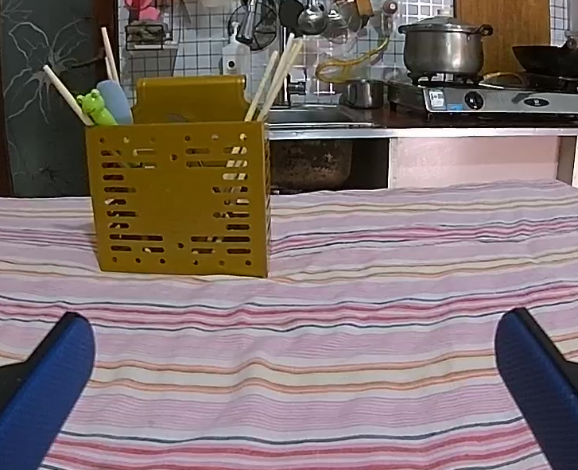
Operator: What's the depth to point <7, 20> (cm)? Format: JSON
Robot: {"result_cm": 151.2}
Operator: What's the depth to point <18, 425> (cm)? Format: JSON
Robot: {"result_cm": 7.4}
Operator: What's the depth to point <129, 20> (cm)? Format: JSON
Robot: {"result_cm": 151.8}
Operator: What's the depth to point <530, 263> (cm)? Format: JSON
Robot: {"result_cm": 39.8}
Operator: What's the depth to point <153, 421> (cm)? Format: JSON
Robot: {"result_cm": 24.2}
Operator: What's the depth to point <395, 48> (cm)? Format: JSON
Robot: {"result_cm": 162.2}
